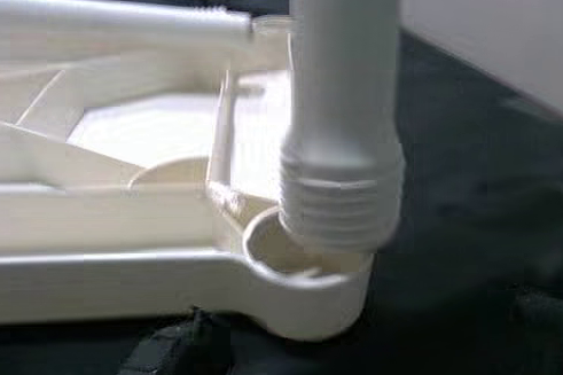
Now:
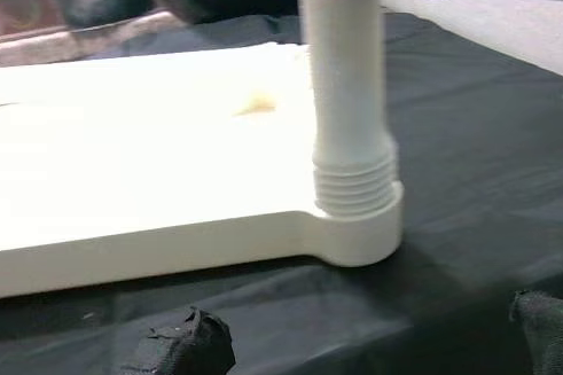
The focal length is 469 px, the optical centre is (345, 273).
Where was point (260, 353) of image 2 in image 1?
out of view
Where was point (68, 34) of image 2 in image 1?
out of view
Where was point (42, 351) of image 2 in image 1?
out of view
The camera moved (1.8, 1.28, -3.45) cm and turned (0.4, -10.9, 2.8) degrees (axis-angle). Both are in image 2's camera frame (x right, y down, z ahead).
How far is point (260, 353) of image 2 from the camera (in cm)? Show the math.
Same point in image 1: out of view, so can't triangulate
Depth ≈ 21.2 cm
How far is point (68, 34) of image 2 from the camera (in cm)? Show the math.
Same point in image 1: out of view, so can't triangulate
Depth ≈ 92.0 cm
